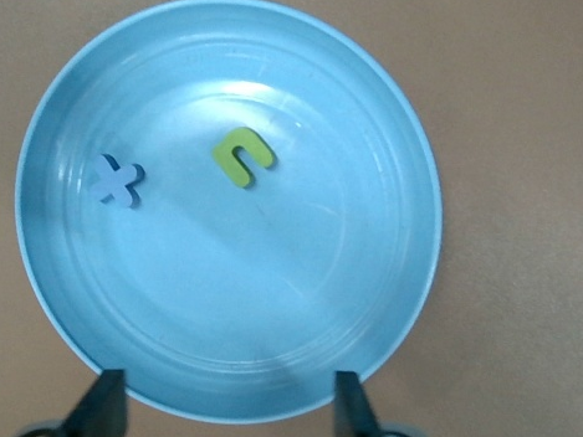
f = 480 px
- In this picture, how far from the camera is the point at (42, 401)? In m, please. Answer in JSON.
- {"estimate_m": 0.273}
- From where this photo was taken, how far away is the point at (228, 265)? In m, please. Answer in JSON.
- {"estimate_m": 0.246}
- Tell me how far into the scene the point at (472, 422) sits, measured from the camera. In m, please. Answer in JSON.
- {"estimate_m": 0.258}
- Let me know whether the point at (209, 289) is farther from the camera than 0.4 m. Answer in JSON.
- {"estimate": false}
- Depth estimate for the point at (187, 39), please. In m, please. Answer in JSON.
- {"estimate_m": 0.216}
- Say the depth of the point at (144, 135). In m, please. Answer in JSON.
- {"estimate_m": 0.236}
